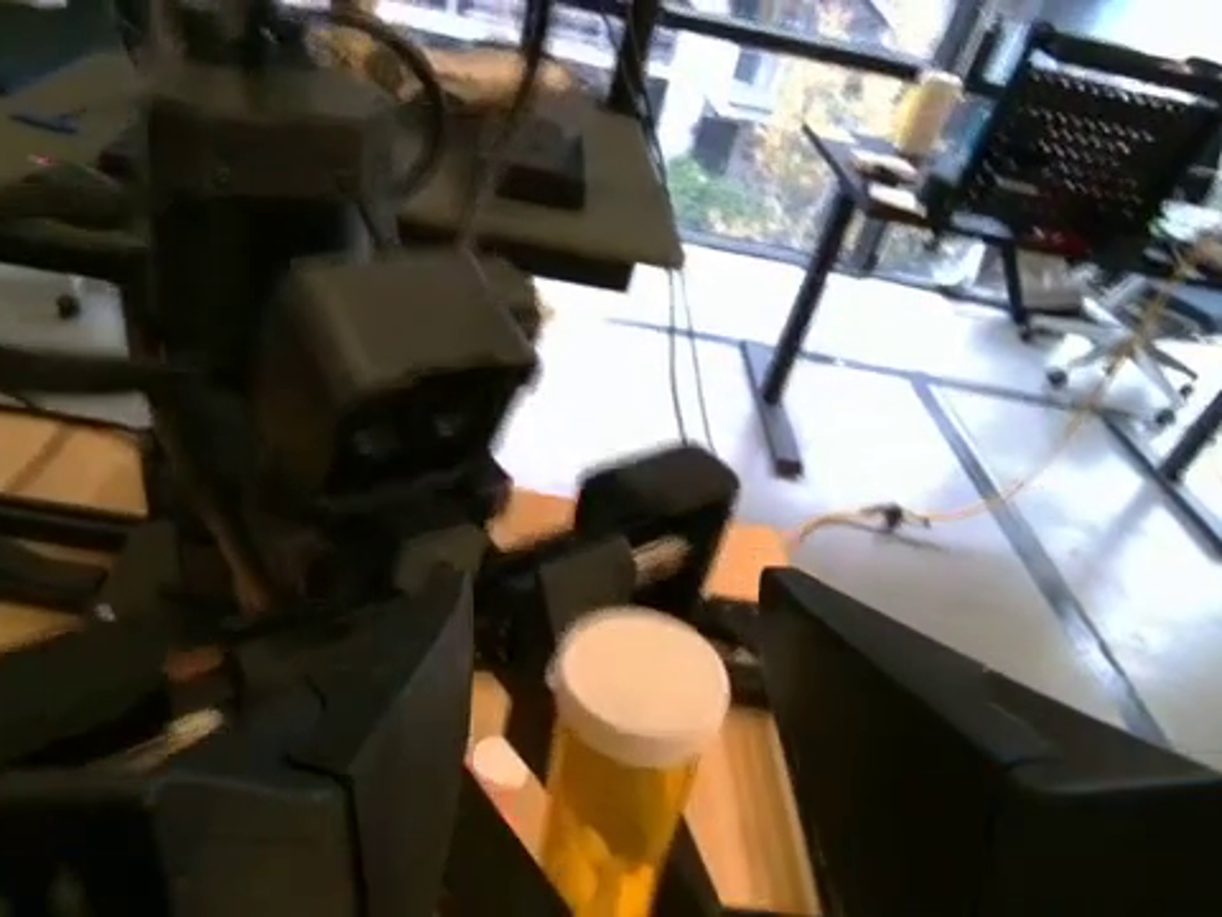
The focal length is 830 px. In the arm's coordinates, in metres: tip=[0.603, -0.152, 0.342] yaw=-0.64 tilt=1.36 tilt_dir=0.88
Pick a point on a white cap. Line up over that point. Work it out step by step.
White cap: pixel (640, 673)
Where the gripper would land: (593, 703)
Offset right in the image ≈ 0.007 m
Offset up in the image ≈ 0.005 m
Image right, in the arm's axes = (cos(yaw), sin(yaw)) = (cos(-0.64), sin(-0.64)) = (0.802, -0.597)
Image up, in the arm's axes = (-sin(yaw), cos(yaw)) = (0.597, 0.802)
Move = offset right × image right + offset up × image up = 0.007 × (0.802, -0.597) + 0.005 × (0.597, 0.802) = (0.009, 0.000) m
Goal = tip + move = (0.603, -0.152) + (0.009, 0.000) = (0.612, -0.152) m
Length of the move = √(0.009² + 0.000²) = 0.009 m
Already lined up (within 0.02 m)? 0.009 < 0.02, so yes
